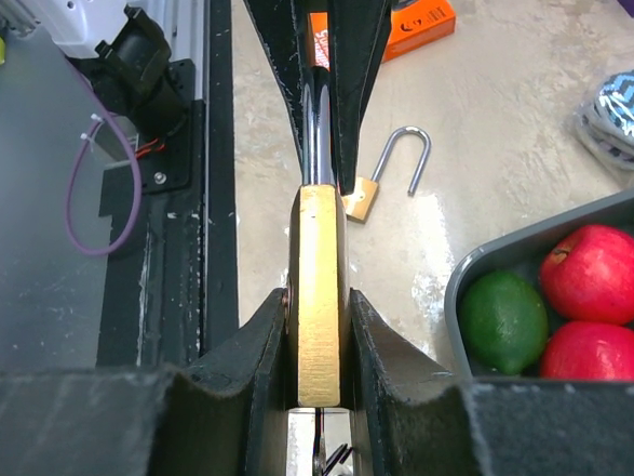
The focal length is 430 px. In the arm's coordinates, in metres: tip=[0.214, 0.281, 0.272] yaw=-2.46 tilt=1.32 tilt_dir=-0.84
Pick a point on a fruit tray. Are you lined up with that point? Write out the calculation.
Fruit tray: pixel (521, 251)
Where the gripper would land if it went straight down: (319, 297)
Error right in the picture ≈ 0.135 m
Error up in the picture ≈ 0.101 m
Picture right, in the arm's axes = (cos(yaw), sin(yaw)) = (cos(-2.46), sin(-2.46)) = (-0.777, -0.630)
Picture up, in the arm's axes = (-sin(yaw), cos(yaw)) = (0.630, -0.777)
Move = error right · picture right + error up · picture up = 0.135 · (-0.777, -0.630) + 0.101 · (0.630, -0.777) = (-0.041, -0.164) m
Target = tip + move = (0.214, 0.281) + (-0.041, -0.164) = (0.173, 0.117) m
Distance to move = √((-0.041)² + (-0.164)²) = 0.169 m
Lined up (within 0.02 m)? 0.169 ≥ 0.02, so no
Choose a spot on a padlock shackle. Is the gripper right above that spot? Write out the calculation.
Padlock shackle: pixel (409, 129)
Where the gripper would land if it went straight down: (319, 297)
Error right in the picture ≈ 0.055 m
Error up in the picture ≈ 0.268 m
Picture right, in the arm's axes = (cos(yaw), sin(yaw)) = (cos(-2.46), sin(-2.46)) = (-0.777, -0.630)
Picture up, in the arm's axes = (-sin(yaw), cos(yaw)) = (0.630, -0.777)
Move = error right · picture right + error up · picture up = 0.055 · (-0.777, -0.630) + 0.268 · (0.630, -0.777) = (0.126, -0.243) m
Target = tip + move = (0.214, 0.281) + (0.126, -0.243) = (0.340, 0.038) m
Distance to move = √(0.126² + (-0.243)²) = 0.274 m
Lined up (within 0.02 m)? 0.274 ≥ 0.02, so no
